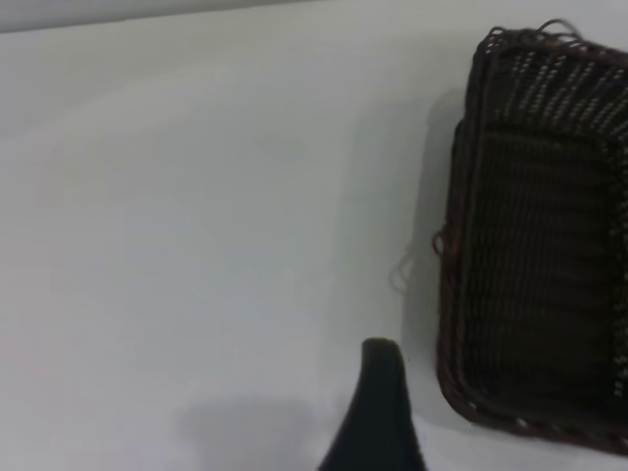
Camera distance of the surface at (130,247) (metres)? Approx. 0.526 m
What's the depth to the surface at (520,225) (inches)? Approx. 20.4 in
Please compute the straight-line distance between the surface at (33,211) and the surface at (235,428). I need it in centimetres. Approx. 25.9 cm
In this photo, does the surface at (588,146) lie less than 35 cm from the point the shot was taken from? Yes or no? No
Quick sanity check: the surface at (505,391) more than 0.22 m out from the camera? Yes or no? Yes
